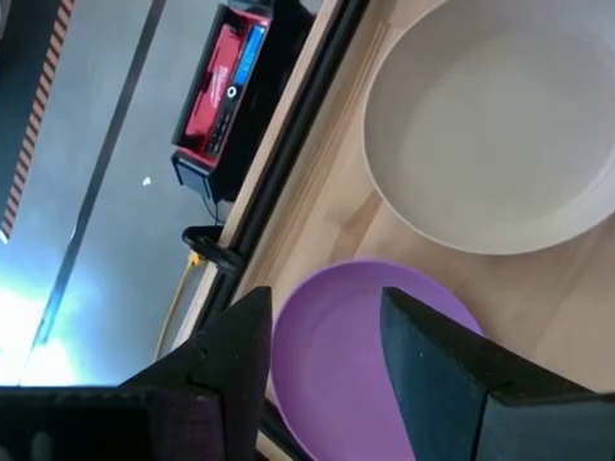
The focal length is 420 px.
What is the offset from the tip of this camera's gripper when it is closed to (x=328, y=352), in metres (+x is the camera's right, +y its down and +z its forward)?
(0.013, 0.094, 0.277)

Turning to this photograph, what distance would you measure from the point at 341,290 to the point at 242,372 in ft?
1.02

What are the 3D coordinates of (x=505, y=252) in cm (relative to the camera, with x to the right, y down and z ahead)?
(14.0, 1.6, 29.8)

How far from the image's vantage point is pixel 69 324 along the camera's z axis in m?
1.92

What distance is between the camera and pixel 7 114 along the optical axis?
2.14m

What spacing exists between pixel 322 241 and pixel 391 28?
199 millimetres

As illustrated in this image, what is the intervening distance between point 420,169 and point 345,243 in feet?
0.31

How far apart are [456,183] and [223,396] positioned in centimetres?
32.0

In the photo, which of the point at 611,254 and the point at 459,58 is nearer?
the point at 611,254

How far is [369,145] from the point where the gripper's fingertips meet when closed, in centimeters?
25.7

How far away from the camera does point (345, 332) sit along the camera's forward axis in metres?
0.38

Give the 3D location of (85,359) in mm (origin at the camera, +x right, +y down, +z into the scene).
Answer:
(-1029, 596, 1867)

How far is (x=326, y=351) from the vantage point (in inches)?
15.25

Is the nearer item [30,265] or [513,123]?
[513,123]

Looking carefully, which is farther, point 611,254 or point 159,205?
point 159,205

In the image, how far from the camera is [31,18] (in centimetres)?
204.8

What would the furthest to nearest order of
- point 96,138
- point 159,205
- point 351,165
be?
point 96,138 → point 159,205 → point 351,165

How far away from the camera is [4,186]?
214.9 cm

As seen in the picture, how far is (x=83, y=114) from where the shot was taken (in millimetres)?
1858

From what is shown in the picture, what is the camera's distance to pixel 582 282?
305mm

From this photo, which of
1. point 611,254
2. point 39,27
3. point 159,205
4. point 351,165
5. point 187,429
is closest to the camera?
point 187,429

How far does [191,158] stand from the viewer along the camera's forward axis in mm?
1028

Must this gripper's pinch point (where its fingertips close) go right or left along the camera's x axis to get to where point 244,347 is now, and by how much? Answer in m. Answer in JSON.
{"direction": "left", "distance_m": 0.017}

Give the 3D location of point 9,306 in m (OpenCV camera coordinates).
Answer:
(-1.585, 0.406, 2.129)

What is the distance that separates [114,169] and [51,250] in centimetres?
58.4

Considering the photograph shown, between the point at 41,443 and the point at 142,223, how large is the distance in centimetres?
177.9

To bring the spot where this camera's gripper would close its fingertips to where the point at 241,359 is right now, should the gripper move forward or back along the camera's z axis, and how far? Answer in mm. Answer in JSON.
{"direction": "back", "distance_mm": 43}
